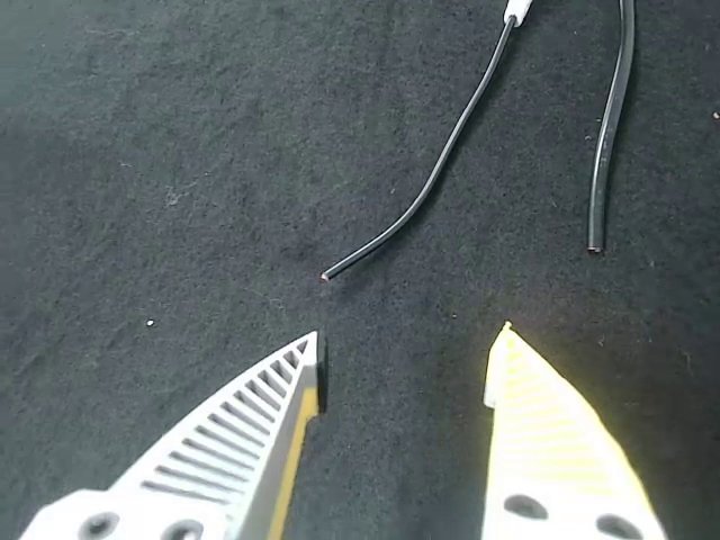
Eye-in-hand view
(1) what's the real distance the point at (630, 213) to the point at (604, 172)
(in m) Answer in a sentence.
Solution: I'd say 0.017 m.
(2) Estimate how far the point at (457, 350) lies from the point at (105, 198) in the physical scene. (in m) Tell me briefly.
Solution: Approximately 0.157 m.
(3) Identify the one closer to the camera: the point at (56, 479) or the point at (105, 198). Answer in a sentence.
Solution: The point at (56, 479) is nearer.
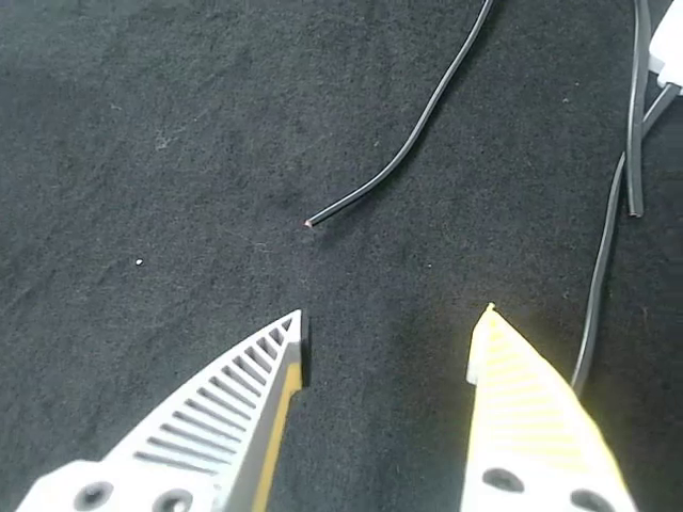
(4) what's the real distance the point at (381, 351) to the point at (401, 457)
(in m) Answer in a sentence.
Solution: I'd say 0.034 m.
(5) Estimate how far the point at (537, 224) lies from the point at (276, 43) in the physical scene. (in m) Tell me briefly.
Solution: Approximately 0.132 m.
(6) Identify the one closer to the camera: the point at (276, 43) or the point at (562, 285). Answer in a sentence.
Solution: The point at (562, 285) is nearer.
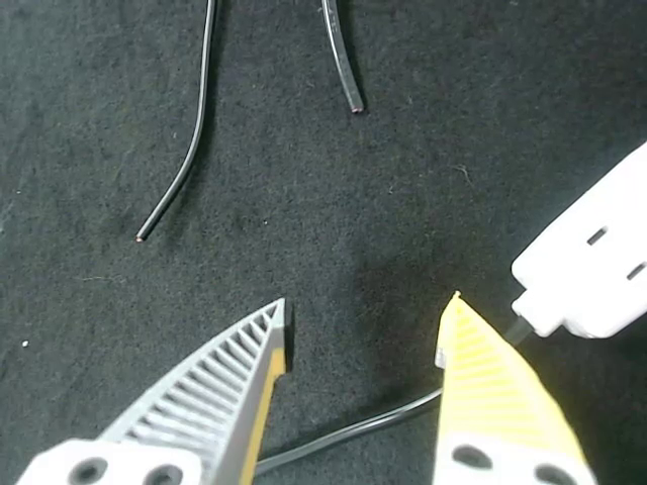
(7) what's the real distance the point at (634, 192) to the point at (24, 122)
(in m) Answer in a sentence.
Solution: I'd say 0.228 m.
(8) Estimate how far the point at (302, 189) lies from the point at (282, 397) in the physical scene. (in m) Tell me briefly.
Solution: Approximately 0.072 m.
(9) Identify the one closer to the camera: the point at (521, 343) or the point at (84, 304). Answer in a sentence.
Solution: The point at (521, 343) is nearer.
